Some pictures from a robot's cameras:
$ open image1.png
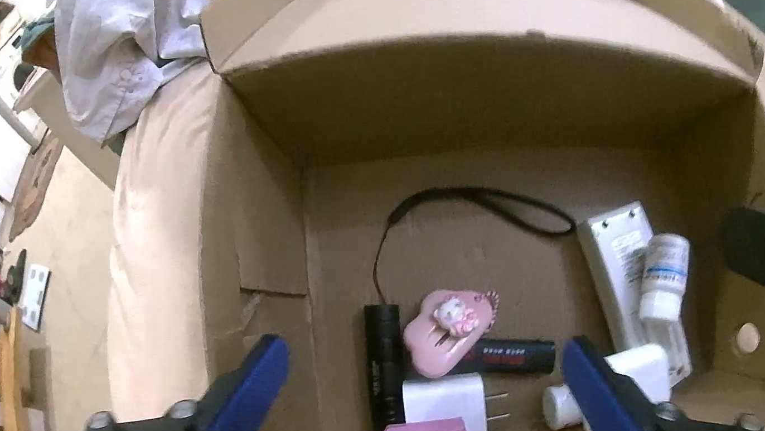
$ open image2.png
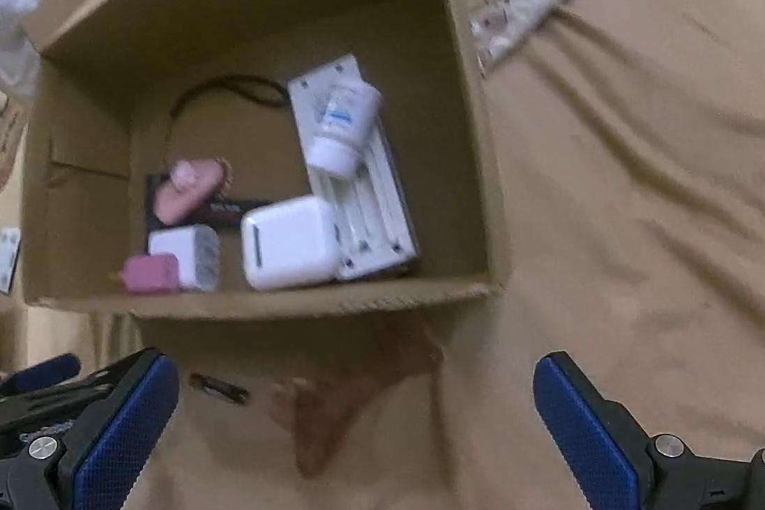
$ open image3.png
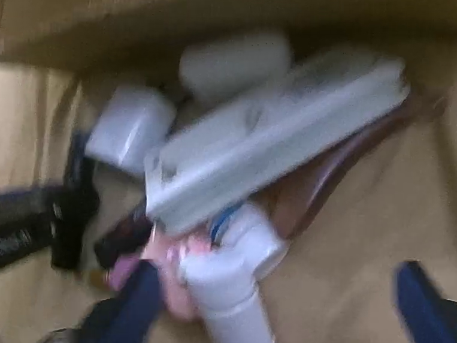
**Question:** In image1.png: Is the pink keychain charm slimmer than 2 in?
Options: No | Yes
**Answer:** Yes

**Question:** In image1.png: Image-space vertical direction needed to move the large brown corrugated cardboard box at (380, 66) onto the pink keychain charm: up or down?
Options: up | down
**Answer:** down

